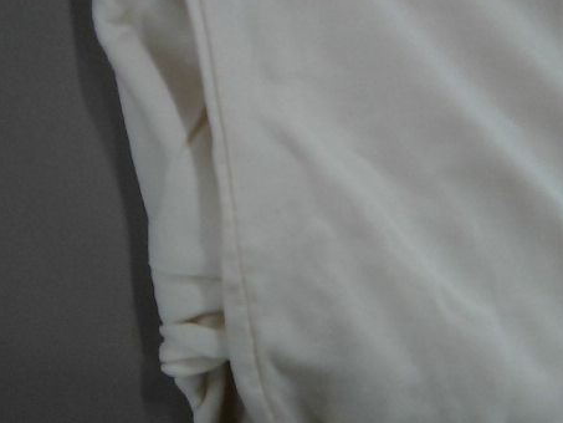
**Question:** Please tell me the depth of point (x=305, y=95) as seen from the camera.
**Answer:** 156mm

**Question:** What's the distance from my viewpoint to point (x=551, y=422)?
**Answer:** 159mm

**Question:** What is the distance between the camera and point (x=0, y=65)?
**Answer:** 152mm

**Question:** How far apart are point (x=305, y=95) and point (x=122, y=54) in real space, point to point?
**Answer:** 48mm

